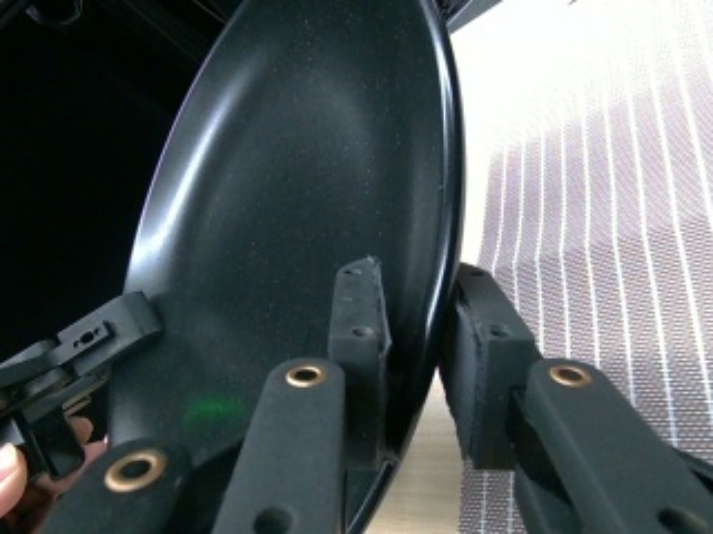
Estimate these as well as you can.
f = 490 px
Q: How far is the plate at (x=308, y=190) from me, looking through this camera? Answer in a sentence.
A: In camera coordinates, the plate at (x=308, y=190) has a depth of 18.5 centimeters.
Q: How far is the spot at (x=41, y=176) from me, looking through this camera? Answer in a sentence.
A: In camera coordinates, the spot at (x=41, y=176) has a depth of 141.4 centimeters.
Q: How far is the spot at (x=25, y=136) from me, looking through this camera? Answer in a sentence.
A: In camera coordinates, the spot at (x=25, y=136) has a depth of 139.1 centimeters.
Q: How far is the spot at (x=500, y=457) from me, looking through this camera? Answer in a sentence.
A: In camera coordinates, the spot at (x=500, y=457) has a depth of 7.7 centimeters.
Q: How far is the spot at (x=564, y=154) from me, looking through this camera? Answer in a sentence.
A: In camera coordinates, the spot at (x=564, y=154) has a depth of 27.6 centimeters.
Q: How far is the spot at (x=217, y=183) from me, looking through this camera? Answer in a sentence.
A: In camera coordinates, the spot at (x=217, y=183) has a depth of 23.5 centimeters.
